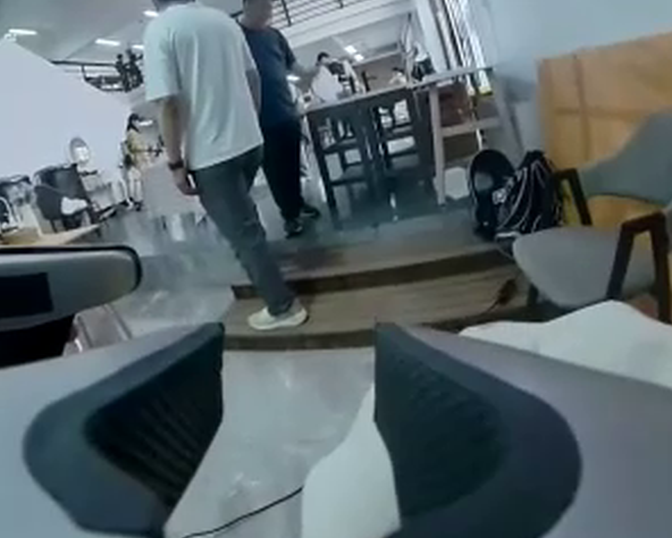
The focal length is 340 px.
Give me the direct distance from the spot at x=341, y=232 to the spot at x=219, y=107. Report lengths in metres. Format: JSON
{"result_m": 1.16}
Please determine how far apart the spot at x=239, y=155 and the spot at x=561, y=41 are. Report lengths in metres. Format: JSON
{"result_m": 1.56}
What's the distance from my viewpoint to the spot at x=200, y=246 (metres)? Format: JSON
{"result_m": 2.56}
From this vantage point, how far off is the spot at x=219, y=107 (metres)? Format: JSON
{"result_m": 1.11}
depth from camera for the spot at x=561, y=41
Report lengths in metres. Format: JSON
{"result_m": 1.21}
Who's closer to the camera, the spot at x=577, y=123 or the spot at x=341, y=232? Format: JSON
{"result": "spot at x=577, y=123"}
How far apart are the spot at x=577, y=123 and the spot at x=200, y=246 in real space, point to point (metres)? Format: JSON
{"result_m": 2.52}
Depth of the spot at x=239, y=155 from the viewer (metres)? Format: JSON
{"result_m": 1.24}
